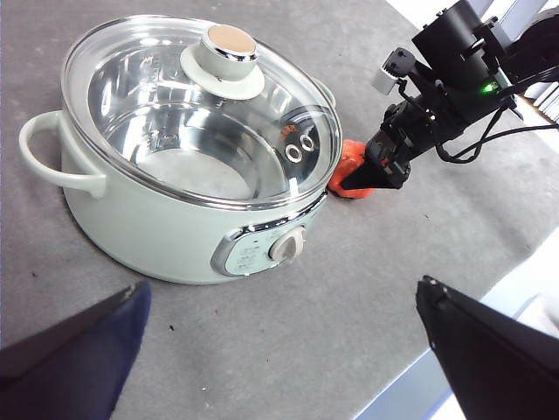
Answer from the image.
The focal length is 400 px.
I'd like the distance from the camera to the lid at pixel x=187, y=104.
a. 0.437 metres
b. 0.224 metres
a
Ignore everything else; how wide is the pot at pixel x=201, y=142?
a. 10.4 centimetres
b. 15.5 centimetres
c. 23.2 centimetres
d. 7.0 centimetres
c
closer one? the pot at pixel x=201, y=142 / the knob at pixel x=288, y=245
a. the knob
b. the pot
a
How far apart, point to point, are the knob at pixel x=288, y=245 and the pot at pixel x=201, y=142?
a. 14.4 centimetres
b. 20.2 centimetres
b
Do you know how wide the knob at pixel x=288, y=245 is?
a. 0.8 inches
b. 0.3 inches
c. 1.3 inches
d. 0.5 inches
c
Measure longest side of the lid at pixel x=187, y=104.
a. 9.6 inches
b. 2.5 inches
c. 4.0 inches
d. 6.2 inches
a
